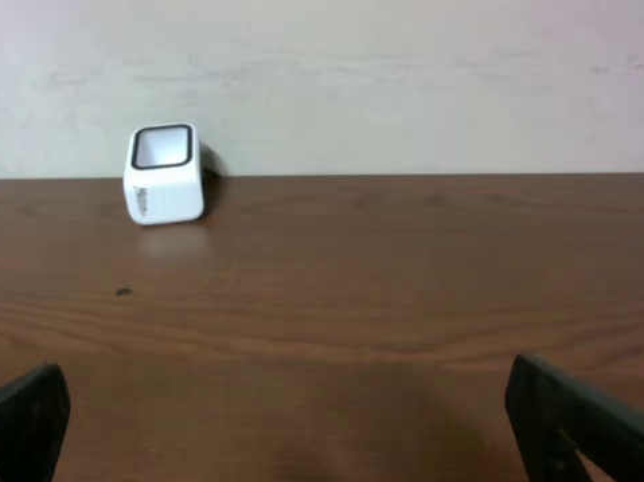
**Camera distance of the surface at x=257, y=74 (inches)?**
21.5 inches

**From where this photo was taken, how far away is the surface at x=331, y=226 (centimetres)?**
49.2 centimetres

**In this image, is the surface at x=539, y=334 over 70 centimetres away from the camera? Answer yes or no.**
no

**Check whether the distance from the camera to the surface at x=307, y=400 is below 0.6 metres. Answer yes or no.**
yes

